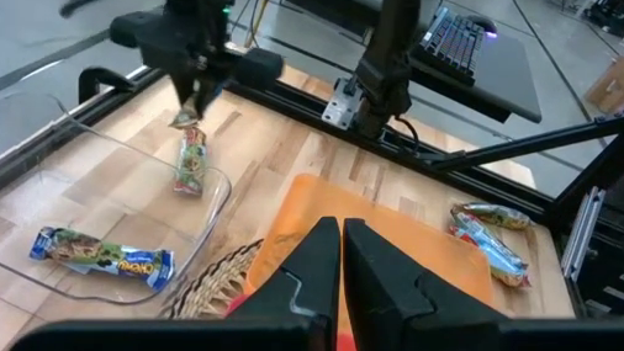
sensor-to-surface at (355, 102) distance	74.9 cm
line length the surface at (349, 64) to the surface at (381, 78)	241.5 cm
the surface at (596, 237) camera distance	68.7 cm
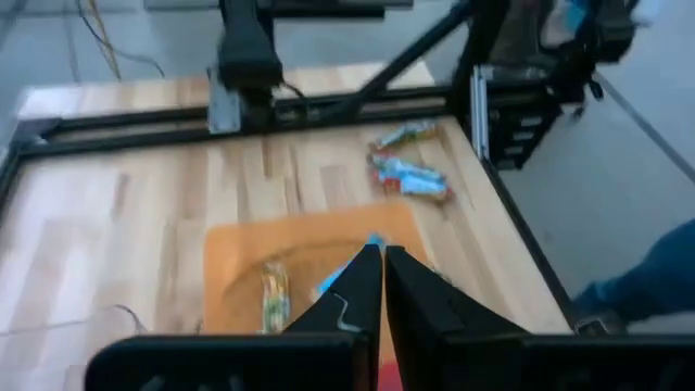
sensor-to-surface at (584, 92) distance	70.7 cm
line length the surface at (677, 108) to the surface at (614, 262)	130.4 cm
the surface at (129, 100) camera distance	62.1 cm
